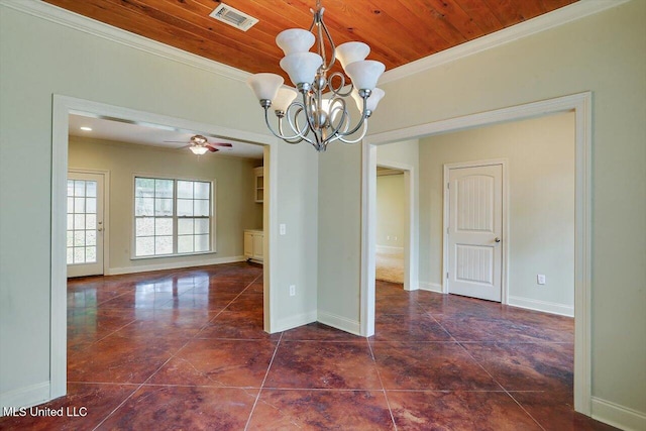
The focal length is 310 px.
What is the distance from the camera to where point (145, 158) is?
6785 mm

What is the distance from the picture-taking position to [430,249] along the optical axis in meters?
5.30

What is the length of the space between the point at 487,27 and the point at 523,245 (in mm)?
3146

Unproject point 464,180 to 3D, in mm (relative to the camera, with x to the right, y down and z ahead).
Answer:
(2226, -554, 4930)

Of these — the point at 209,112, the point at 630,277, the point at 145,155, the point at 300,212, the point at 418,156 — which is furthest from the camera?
the point at 145,155

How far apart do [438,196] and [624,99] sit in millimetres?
3320

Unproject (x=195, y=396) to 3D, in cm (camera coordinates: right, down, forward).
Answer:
(-92, 130, 226)

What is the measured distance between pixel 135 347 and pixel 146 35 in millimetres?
2779

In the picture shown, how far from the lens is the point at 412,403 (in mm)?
2180

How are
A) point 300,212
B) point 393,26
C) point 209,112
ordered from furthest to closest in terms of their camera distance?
point 300,212 → point 209,112 → point 393,26

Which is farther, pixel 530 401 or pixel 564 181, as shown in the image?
pixel 564 181

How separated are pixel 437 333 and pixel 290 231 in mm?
1967

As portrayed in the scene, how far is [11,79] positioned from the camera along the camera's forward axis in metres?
2.02

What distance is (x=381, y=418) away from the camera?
201 cm

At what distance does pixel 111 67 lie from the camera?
2375 mm

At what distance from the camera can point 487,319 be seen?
3.90 metres

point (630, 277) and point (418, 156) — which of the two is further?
point (418, 156)

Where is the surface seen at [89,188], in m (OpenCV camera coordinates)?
(-4.63, -0.54, 6.22)

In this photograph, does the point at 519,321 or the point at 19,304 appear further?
the point at 519,321

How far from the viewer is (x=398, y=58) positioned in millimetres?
2803

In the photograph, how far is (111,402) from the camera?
2.17 metres

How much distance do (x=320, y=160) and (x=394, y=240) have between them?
22.4ft

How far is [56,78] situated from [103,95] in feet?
0.90
